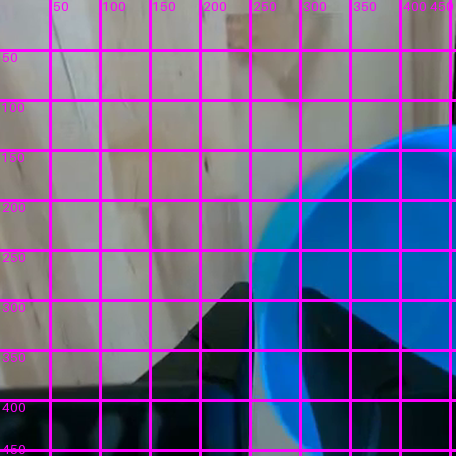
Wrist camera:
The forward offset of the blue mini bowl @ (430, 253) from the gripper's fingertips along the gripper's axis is 6.4 centimetres.
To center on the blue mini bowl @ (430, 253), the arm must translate right.
